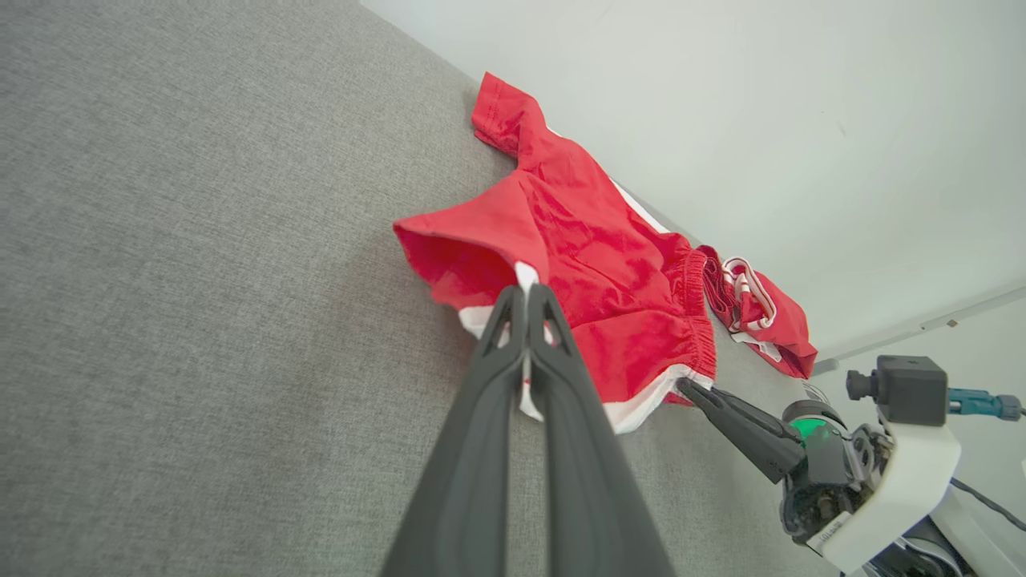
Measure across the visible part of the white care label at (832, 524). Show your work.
True size ≈ 2.7 cm
Opposite edges: (812, 549), (844, 511)
Apparent size = √((844 − 812)² + (549 − 511)²) = 50 px
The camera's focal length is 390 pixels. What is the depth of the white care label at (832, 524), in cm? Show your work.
Distance from the camera = focal length × true size / apparent size = 390 × 2.7 / 50 = 21.1 cm
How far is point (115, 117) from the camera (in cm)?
15.4
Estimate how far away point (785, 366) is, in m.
0.506
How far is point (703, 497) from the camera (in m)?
0.283
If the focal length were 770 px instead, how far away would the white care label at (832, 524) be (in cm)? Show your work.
Distance from the camera = focal length × true size / apparent size = 770 × 2.7 / 50 = 41.6 cm
